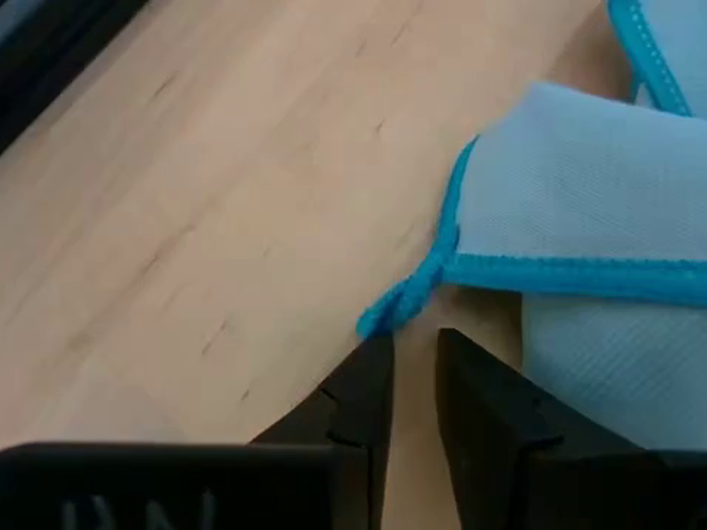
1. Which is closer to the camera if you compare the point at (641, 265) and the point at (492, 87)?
The point at (641, 265).
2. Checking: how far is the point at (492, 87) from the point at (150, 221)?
86 mm.
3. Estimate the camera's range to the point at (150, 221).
110 mm.
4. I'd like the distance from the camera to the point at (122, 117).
116 mm.
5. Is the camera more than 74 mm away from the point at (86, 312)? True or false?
True.
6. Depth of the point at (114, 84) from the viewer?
118 mm.
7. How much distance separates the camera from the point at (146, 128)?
115 mm.
